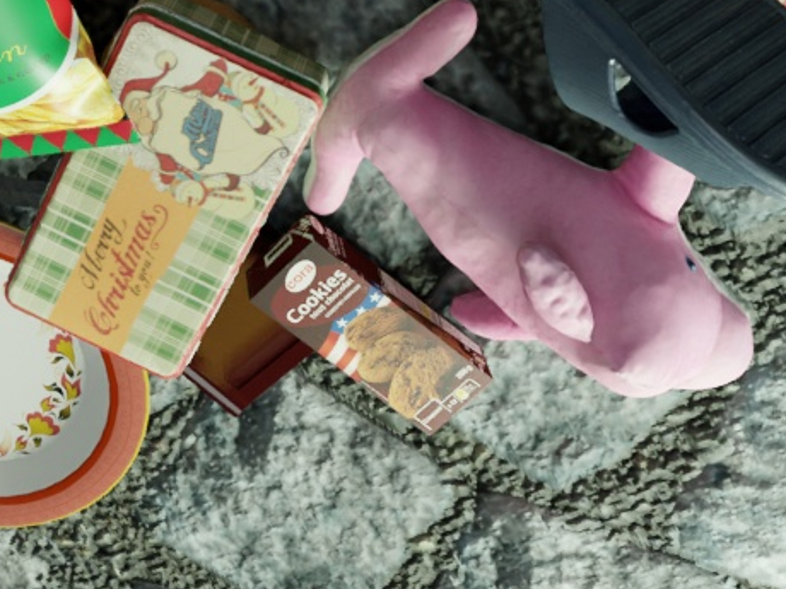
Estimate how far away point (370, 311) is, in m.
0.87
